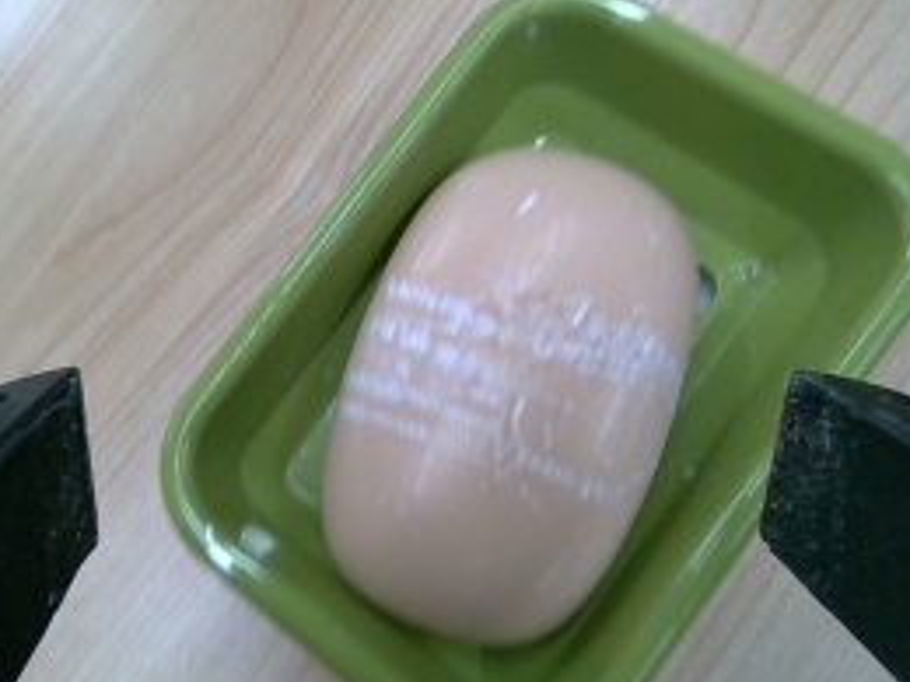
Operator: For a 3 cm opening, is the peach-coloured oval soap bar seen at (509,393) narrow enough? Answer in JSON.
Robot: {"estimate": false}
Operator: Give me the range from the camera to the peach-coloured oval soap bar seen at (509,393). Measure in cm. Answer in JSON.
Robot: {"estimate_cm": 12.7}
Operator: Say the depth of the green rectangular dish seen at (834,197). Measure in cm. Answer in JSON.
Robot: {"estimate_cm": 13.6}
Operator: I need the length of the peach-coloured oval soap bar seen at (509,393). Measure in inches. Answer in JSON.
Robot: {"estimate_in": 3.6}
